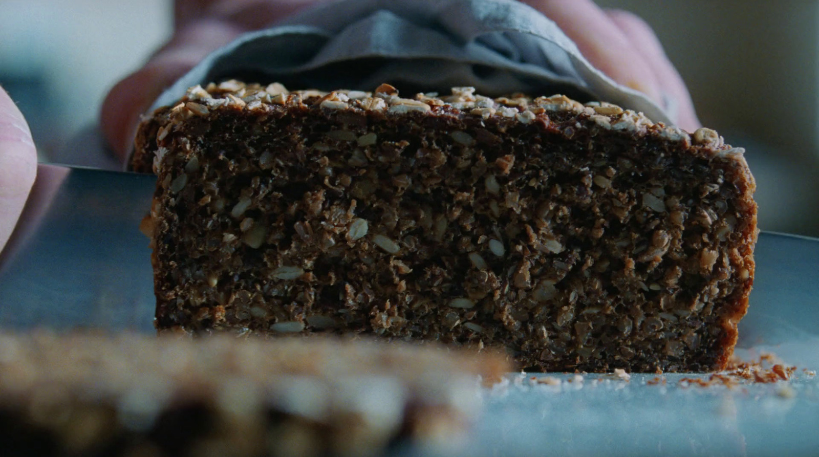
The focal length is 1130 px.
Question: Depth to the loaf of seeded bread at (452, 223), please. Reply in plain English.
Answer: Looking through the camera, the loaf of seeded bread at (452, 223) is about 19.6 centimeters away.

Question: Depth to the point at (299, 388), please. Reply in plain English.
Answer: Looking through the camera, the point at (299, 388) is about 13.1 centimeters away.

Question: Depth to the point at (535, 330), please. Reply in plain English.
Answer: Looking through the camera, the point at (535, 330) is about 20.2 centimeters away.

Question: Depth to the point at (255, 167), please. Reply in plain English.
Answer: Looking through the camera, the point at (255, 167) is about 19.1 centimeters away.

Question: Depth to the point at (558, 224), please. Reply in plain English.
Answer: Looking through the camera, the point at (558, 224) is about 19.7 centimeters away.

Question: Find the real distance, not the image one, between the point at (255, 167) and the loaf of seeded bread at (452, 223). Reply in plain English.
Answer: Taking depth into account, the point at (255, 167) and the loaf of seeded bread at (452, 223) are 3.5 centimeters apart.

